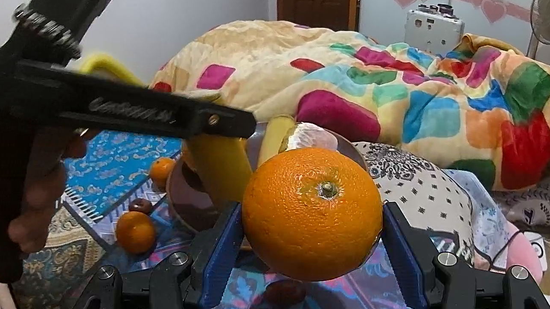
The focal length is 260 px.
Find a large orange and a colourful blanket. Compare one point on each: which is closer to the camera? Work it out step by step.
Large orange: at (312, 207), depth ≈ 9.6 cm
Colourful blanket: at (504, 116), depth ≈ 43.9 cm
Compare the depths: 9.6 < 43.9
Answer: large orange
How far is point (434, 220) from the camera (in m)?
0.210
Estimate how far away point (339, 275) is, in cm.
10.1
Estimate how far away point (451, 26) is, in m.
1.322
